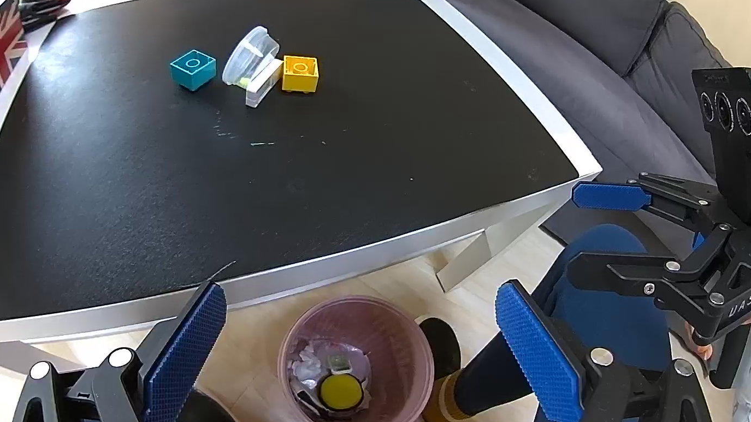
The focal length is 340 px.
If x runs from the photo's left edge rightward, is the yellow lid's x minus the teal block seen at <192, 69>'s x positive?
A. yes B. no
A
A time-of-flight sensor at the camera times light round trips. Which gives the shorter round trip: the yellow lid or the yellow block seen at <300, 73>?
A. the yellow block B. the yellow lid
A
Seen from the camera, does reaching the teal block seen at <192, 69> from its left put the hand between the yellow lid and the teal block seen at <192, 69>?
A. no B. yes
A
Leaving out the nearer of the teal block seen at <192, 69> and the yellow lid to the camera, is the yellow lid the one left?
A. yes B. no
A
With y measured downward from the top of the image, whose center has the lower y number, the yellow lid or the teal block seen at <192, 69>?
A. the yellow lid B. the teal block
B
